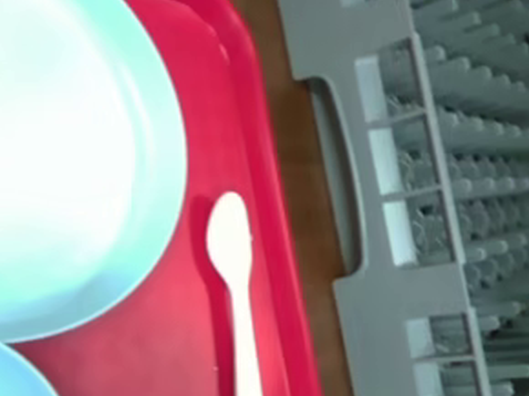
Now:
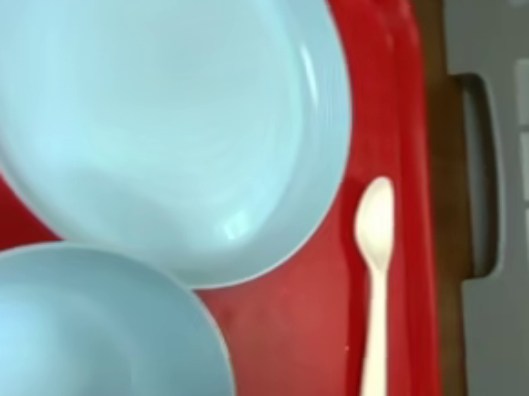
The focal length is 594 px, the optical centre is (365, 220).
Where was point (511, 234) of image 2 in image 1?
[372, 229]
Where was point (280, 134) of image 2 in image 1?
[110, 164]
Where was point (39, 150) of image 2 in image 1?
out of view
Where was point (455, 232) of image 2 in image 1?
[319, 234]
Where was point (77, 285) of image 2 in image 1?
out of view
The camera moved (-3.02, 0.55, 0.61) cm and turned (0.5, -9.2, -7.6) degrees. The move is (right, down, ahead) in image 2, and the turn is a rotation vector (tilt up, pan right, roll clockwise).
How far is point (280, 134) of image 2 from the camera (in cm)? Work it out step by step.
Same point in image 1: (110, 164)
Lens distortion: small
Without the rotation = (110, 164) rotated by (-0.5, 9.2, 7.6) degrees = (225, 147)
Parallax in x = 225 - 280 = -55 px
Pixels from centre = 225 - 365 = -140 px
Depth = (focal length · move right - pixels from centre · move ahead) / parallax = (594 · (-3.02) - (-140) · 0.61) / (-55) = (-1793.88 - (-85.4)) / (-55) = -1708.48 / (-55) = 31.1 cm
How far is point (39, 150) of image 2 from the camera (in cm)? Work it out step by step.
Same point in image 1: out of view, so can't triangulate
Depth ≈ 21.6 cm
